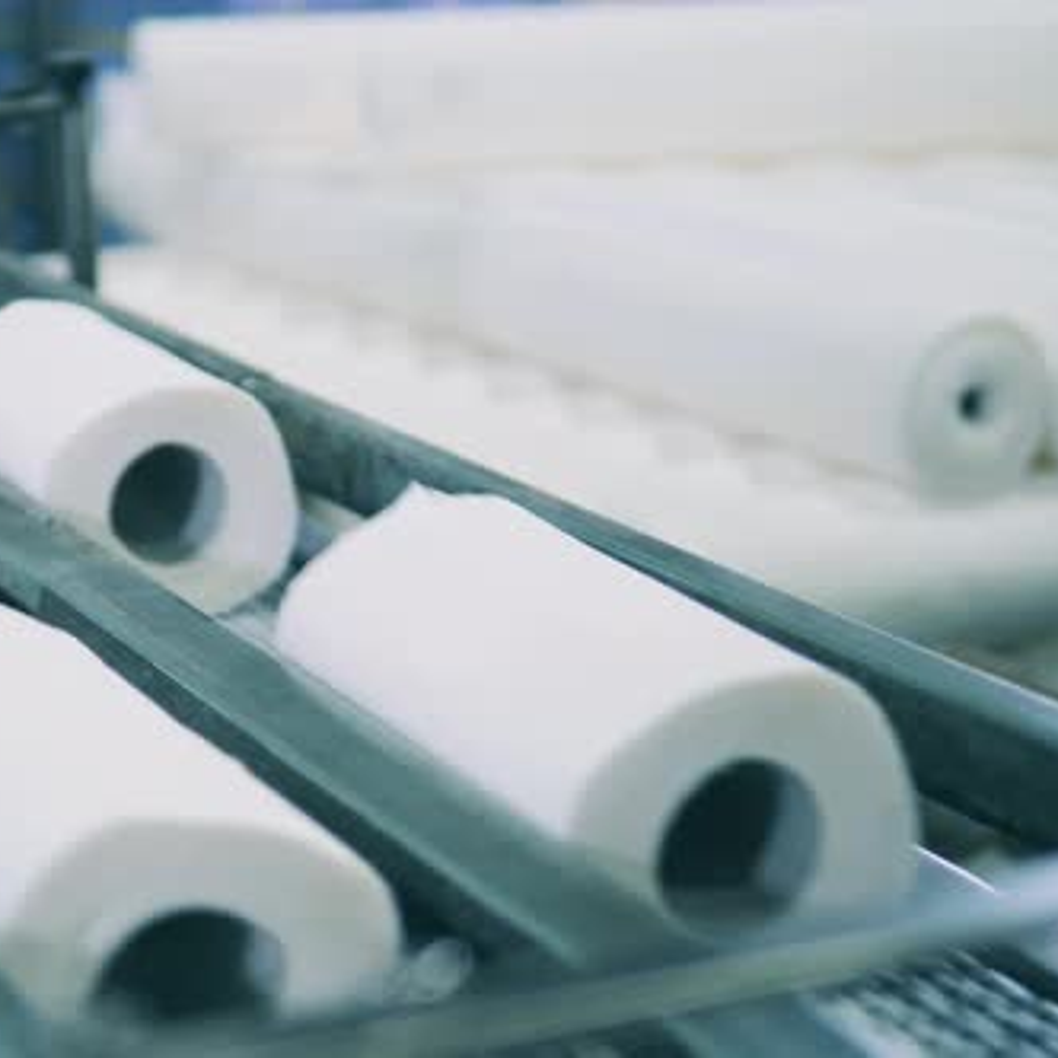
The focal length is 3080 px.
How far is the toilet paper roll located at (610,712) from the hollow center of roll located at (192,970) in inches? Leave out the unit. 5.8
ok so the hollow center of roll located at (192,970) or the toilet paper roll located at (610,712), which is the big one toilet paper roll
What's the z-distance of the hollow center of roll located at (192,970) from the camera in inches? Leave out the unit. 36.5
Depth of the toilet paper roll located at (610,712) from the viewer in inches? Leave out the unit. 36.5
